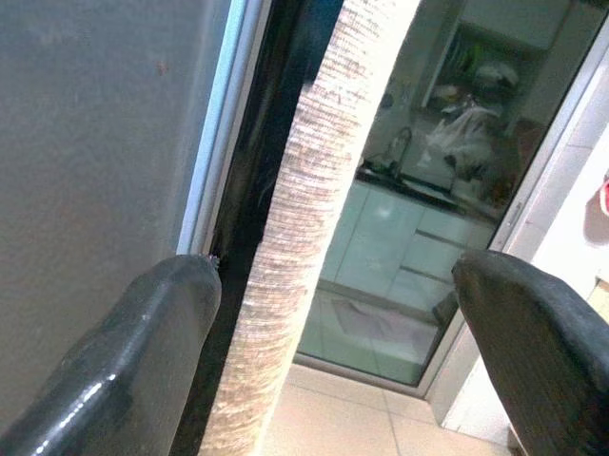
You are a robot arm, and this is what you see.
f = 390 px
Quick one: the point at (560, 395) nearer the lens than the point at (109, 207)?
Yep
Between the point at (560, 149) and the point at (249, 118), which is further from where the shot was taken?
The point at (560, 149)
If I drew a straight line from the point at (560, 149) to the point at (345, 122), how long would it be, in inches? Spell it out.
Forty-six inches
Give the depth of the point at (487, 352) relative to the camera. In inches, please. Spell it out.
Three inches
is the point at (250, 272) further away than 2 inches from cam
Yep
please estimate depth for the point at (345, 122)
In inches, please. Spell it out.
Four inches
